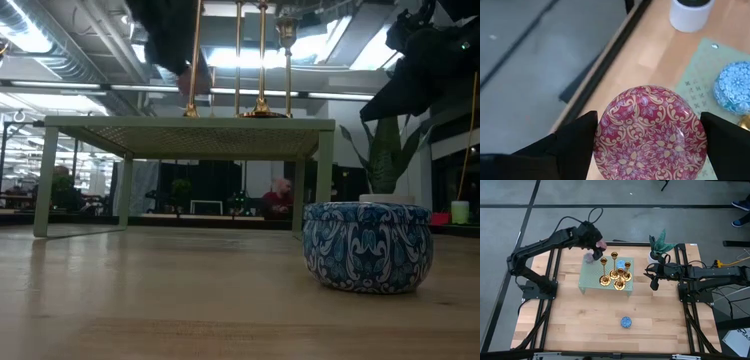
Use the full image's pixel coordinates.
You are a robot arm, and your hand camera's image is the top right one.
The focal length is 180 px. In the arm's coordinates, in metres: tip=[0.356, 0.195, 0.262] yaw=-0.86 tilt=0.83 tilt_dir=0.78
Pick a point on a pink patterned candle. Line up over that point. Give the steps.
Pink patterned candle: at (649, 134)
Going straight down, the gripper lands at: (648, 119)
Offset right in the image ≈ 0.000 m
Offset up in the image ≈ -0.011 m
Image right, in the arm's axes = (cos(yaw), sin(yaw)) = (cos(-0.86), sin(-0.86)) = (0.652, -0.758)
Image up, in the arm's axes = (-sin(yaw), cos(yaw)) = (0.758, 0.652)
Move = offset right × image right + offset up × image up = 0.000 × (0.652, -0.758) + (-0.011) × (0.758, 0.652) = (-0.008, -0.007) m
New position = tip + move = (0.356, 0.195) + (-0.008, -0.007) = (0.348, 0.188) m
Distance to move = √((-0.008)² + (-0.007)²) = 0.011 m
Lined up before the move (within 0.02 m)? 0.011 < 0.02, so yes
